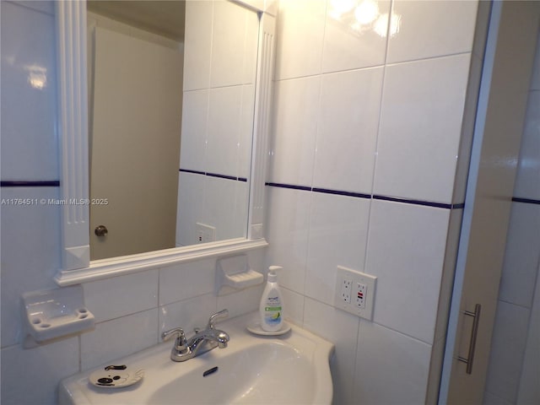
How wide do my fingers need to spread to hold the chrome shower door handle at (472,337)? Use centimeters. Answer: 1.3 cm
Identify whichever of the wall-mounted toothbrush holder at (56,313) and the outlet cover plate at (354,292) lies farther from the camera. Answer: The outlet cover plate
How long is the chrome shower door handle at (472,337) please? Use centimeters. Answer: 18.0 cm
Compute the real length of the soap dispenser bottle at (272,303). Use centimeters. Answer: 17.6 cm
